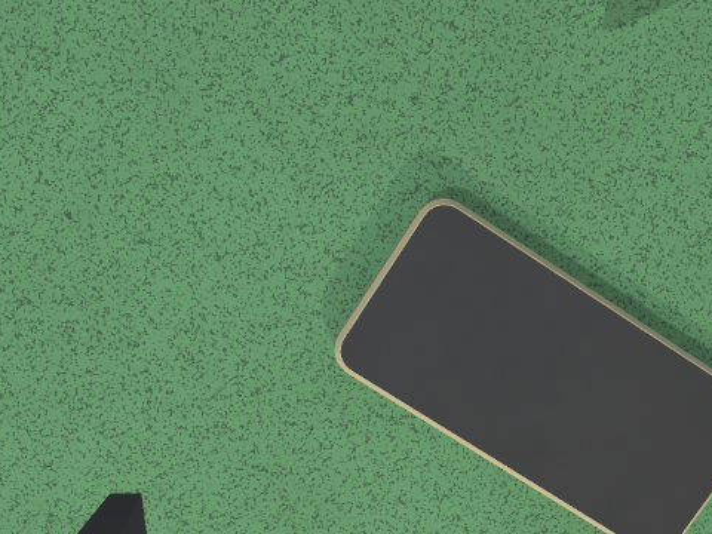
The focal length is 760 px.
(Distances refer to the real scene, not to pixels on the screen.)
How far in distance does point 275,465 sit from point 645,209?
0.16 metres

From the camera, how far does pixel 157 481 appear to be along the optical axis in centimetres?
27.2

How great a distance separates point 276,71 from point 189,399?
0.12m

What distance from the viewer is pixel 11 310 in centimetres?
26.4

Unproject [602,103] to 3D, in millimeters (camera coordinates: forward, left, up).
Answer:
(252, -83, 55)

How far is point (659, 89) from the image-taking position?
251mm

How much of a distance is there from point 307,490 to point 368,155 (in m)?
0.12

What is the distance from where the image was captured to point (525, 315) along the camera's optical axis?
0.834ft

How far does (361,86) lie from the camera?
252 millimetres

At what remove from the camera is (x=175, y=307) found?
0.864 feet

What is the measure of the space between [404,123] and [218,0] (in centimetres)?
7.2

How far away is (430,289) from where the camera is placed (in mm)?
253

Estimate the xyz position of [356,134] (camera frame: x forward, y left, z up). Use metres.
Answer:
(0.255, 0.000, 0.044)

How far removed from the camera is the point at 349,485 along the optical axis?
0.27 meters

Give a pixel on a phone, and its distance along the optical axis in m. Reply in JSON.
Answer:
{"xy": [545, 376], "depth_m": 0.257}
